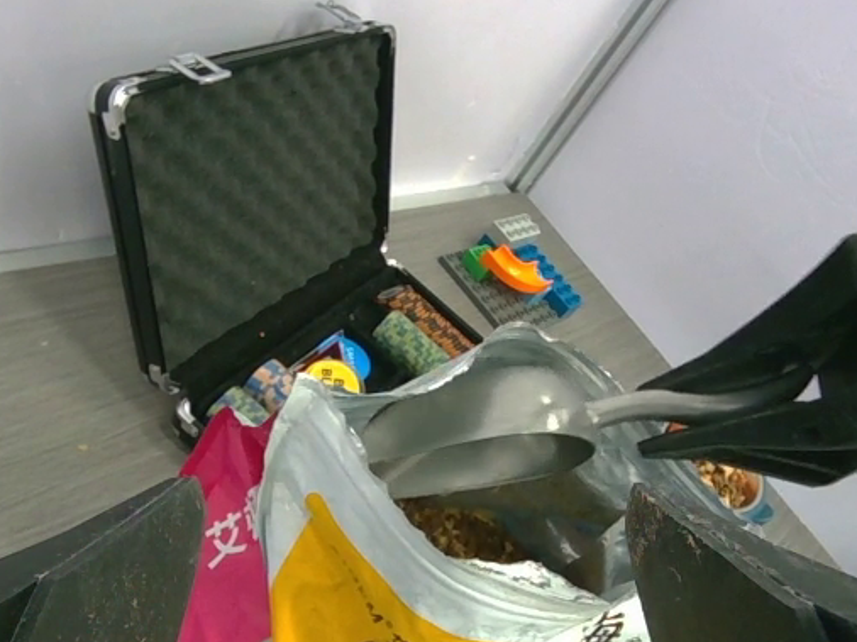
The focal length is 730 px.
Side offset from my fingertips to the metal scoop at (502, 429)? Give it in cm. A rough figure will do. right 4
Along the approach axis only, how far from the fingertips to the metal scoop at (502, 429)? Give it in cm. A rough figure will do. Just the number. 10
